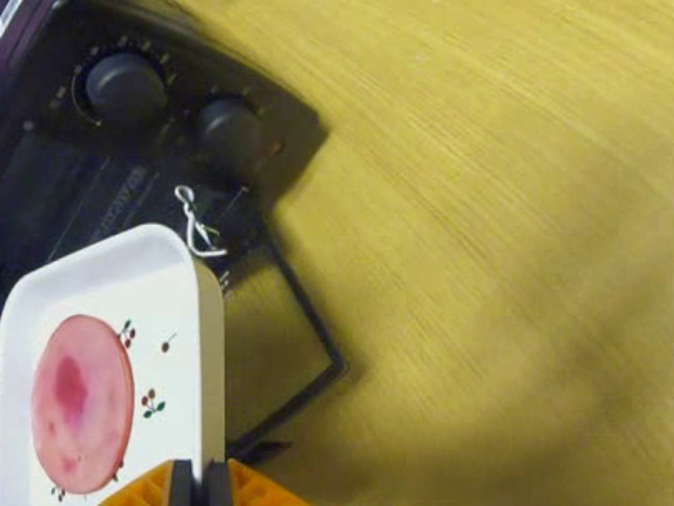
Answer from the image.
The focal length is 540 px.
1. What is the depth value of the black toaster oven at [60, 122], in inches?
8.6
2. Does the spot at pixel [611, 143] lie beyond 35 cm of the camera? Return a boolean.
false
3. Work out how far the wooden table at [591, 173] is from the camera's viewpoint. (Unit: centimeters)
23.1
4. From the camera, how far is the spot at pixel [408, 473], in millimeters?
254
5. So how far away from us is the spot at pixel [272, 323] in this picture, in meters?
0.329
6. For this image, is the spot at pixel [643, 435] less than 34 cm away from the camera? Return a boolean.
true
